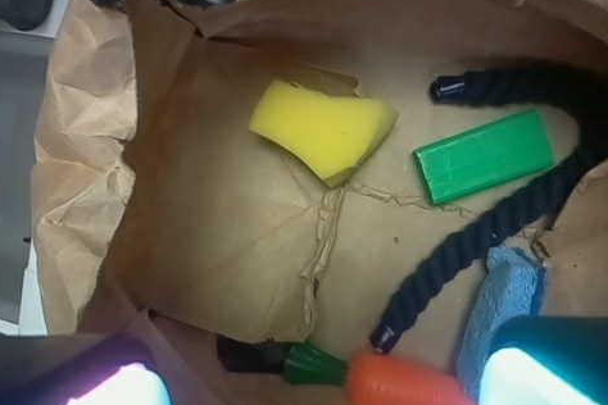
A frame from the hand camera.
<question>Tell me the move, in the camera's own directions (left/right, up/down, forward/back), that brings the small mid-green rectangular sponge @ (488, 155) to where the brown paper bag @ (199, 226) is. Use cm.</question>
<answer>left: 14.4 cm, down: 3.5 cm, forward: 2.8 cm</answer>
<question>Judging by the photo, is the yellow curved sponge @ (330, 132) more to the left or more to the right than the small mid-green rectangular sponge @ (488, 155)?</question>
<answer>left</answer>
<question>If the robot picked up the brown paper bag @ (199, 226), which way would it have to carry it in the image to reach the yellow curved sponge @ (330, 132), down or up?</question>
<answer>up</answer>
